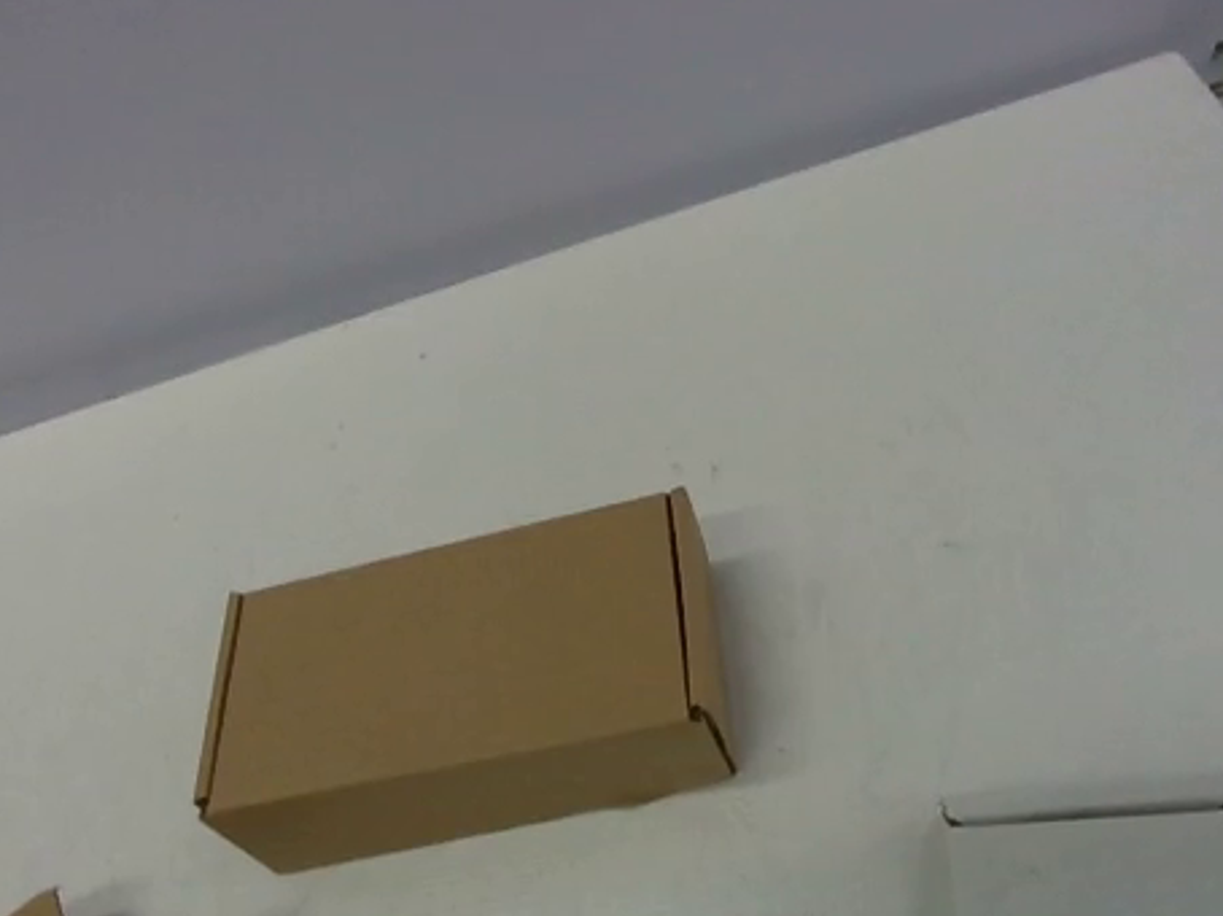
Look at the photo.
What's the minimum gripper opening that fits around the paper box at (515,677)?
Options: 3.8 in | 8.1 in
3.8 in
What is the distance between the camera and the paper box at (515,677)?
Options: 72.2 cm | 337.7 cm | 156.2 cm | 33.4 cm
33.4 cm
